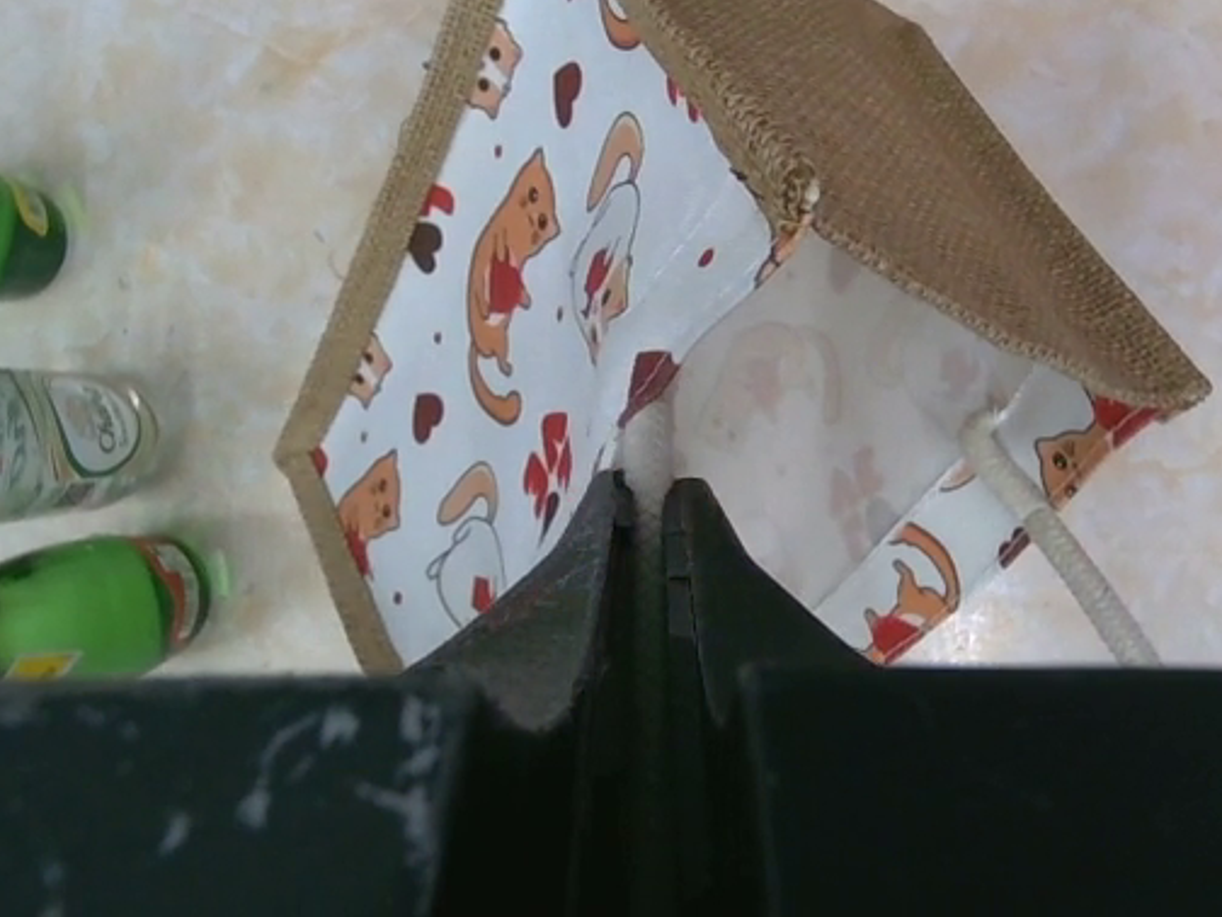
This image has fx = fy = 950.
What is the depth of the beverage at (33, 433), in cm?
39.1
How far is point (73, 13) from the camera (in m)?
0.488
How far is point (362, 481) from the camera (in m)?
0.294
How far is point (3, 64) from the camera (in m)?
0.490
